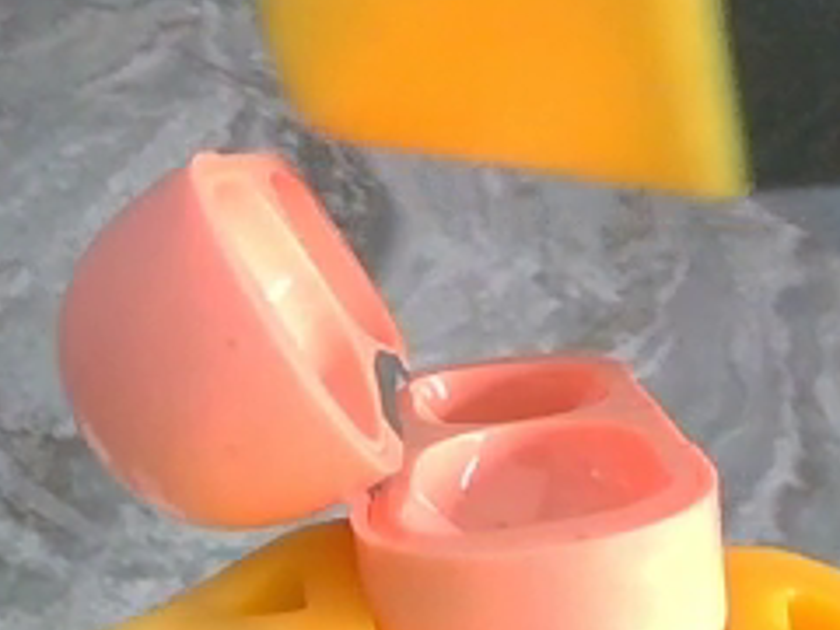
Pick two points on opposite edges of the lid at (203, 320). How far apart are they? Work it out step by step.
True span ≈ 2.0 cm
Endpoints: (127, 206), (327, 506)
Span in pixels = √((327 - 127)² + (506 - 206)²) = 361 px
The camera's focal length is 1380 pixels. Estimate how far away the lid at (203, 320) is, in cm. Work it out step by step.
Distance = focal length · true span / span in pixels = 1380 · 2.0 / 361 = 7.6 cm
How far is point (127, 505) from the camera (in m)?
0.40
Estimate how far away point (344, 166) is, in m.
0.56
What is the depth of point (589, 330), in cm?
55.0
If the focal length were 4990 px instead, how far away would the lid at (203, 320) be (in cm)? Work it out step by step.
Distance = focal length · true span / span in pixels = 4990 · 2.0 / 361 = 27.6 cm
